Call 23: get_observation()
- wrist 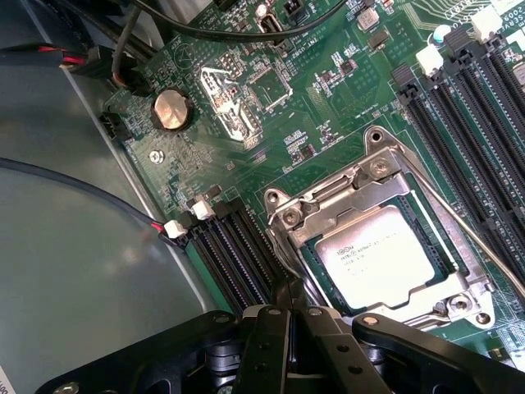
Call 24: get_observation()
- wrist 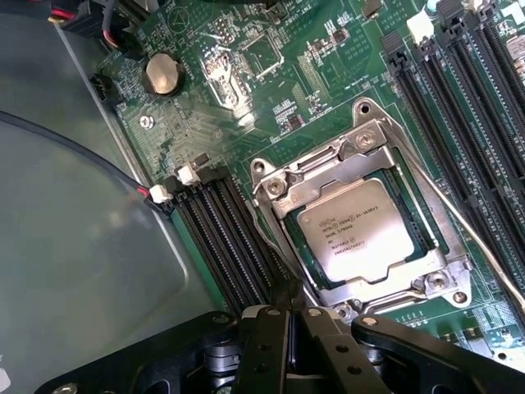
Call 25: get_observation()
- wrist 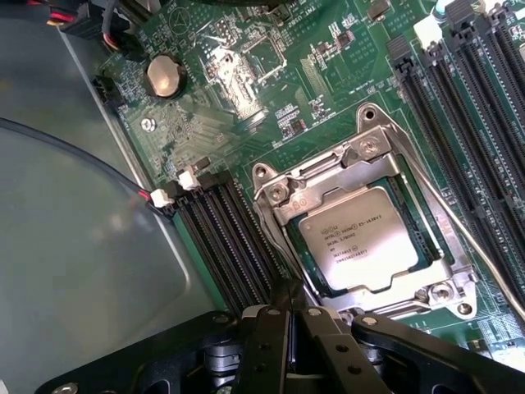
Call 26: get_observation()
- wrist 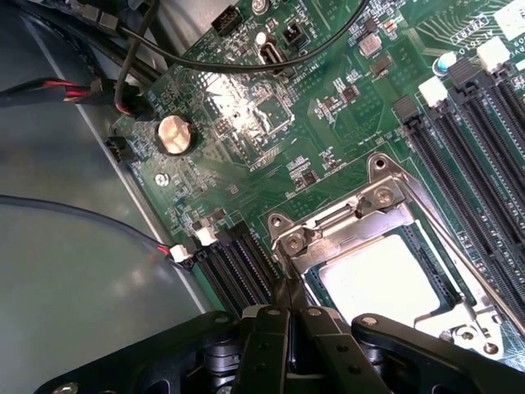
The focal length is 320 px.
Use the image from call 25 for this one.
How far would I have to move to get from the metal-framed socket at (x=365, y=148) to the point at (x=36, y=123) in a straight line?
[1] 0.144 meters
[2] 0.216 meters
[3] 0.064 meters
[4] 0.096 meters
1
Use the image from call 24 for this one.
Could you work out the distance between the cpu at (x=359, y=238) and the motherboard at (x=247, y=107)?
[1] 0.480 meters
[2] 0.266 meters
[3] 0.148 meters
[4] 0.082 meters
4
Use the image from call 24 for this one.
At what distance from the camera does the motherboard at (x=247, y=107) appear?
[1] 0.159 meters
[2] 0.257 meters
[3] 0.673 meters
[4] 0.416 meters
1
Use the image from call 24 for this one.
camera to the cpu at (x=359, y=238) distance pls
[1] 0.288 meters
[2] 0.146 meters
2
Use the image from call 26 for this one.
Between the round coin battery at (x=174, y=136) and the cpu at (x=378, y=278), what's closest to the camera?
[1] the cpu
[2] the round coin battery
1
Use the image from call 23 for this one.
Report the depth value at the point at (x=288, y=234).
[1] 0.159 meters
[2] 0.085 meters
1
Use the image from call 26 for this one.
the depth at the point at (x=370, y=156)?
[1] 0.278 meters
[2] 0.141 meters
2
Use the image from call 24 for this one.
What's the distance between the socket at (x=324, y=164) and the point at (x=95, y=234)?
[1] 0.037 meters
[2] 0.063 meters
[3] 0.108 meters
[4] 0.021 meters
3
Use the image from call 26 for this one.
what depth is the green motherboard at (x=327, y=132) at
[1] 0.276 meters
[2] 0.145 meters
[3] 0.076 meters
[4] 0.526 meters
2
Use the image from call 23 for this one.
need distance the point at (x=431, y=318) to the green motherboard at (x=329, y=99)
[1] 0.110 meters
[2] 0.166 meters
1
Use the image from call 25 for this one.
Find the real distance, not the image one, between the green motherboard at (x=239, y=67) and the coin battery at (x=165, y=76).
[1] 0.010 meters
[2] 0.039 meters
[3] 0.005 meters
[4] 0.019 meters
2
